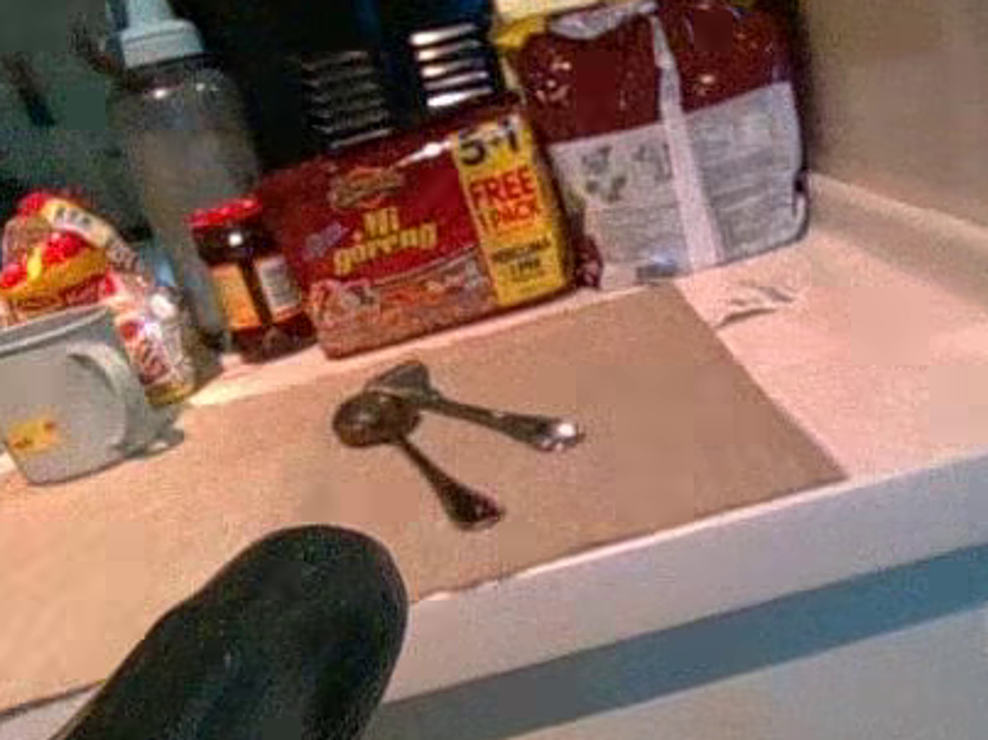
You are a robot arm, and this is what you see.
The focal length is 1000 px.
Give me the signed offset of the small jar from the camera along each of the axes x right, y up, z backward, in metres.
Answer: -0.270, 0.142, -0.693
Give me the signed offset of the grey mug from the camera along each of the axes x right, y up, z backward, in metres.
Answer: -0.308, 0.047, -0.539
How many metres is the red noodle pack from the camera along each axis? The axes are x right, y up, z backward; give signed x, y, z.
Answer: -0.138, 0.164, -0.637
